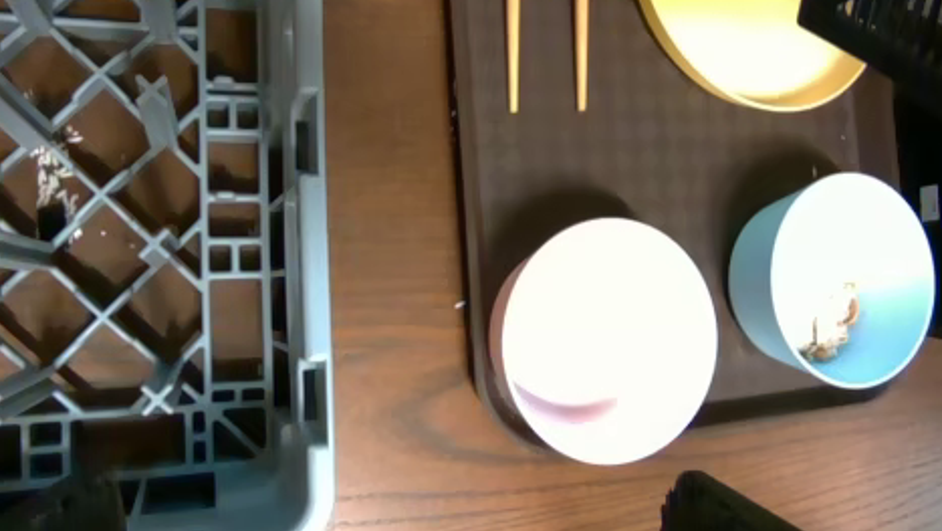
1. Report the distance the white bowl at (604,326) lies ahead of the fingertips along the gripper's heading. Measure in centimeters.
24.2
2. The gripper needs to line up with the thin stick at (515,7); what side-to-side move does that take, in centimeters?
right 6.5
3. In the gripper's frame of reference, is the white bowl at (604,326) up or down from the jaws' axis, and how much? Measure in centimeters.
down 11.6
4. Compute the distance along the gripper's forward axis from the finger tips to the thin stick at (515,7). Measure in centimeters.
31.3
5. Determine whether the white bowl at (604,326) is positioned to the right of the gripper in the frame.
yes
